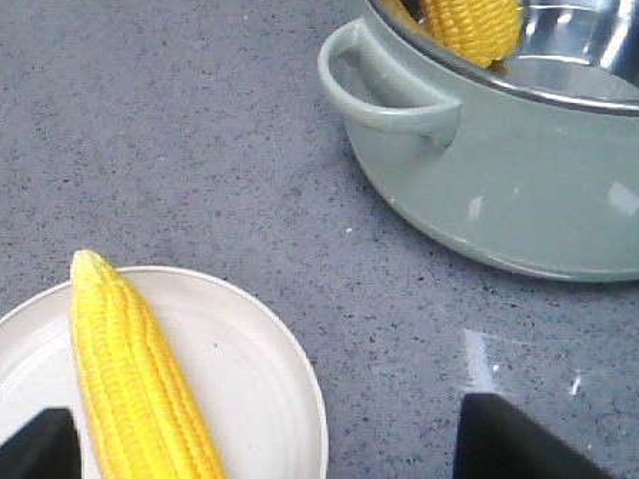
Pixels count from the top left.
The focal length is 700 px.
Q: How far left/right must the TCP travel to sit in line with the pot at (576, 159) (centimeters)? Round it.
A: right by 13 cm
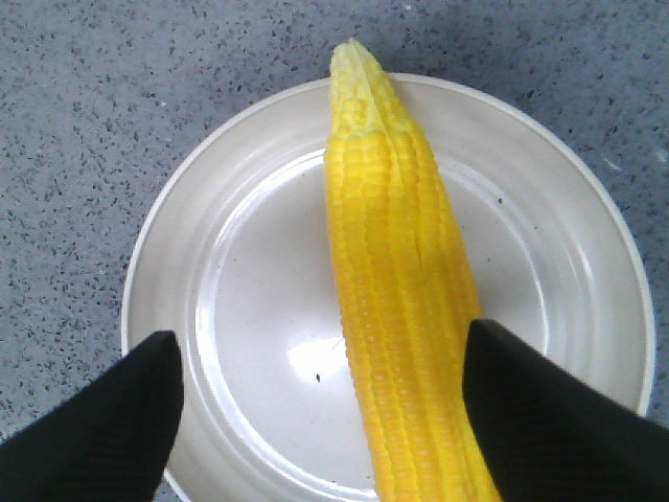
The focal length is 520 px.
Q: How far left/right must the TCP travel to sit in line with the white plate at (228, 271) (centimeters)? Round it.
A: left by 4 cm
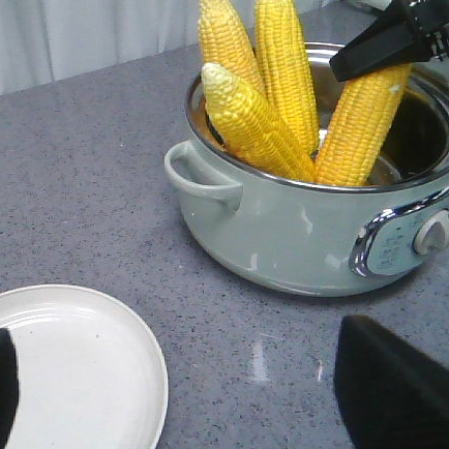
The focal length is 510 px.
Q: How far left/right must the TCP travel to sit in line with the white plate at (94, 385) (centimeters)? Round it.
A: left by 6 cm
